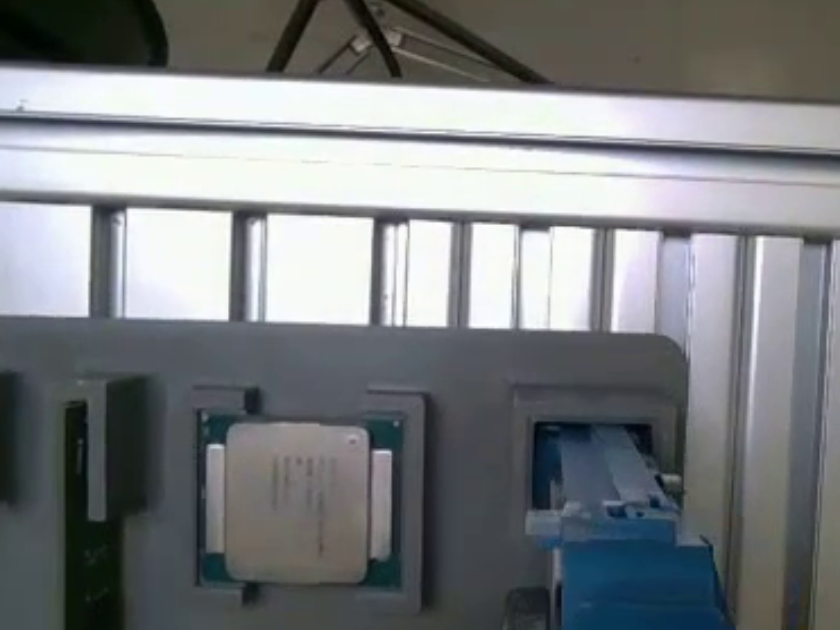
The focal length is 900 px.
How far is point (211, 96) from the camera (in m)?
0.253
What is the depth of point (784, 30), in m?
1.070
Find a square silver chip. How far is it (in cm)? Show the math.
Location: (297, 477)
Edge pixels: (297, 422), (297, 583)
Size in pixels = 583 - 422 = 161 px
Physical size ≈ 4.3 cm
Depth = focal length · physical size / size in pixels = 900 · 4.3 / 161 = 24.0 cm
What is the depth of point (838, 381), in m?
0.260
